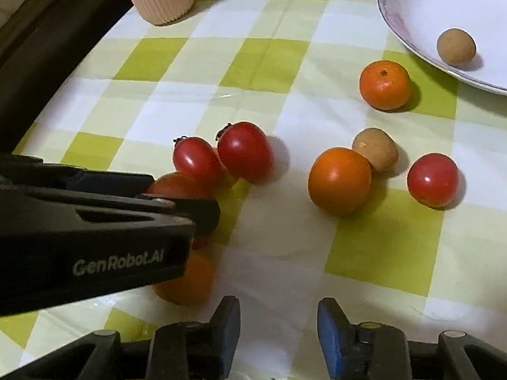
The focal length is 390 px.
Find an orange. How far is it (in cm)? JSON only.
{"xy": [341, 174], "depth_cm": 19.3}
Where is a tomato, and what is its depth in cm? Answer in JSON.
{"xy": [433, 178], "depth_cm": 18.8}
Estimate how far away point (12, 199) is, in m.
0.091
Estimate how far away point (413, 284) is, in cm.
18.7
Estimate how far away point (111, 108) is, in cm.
29.4
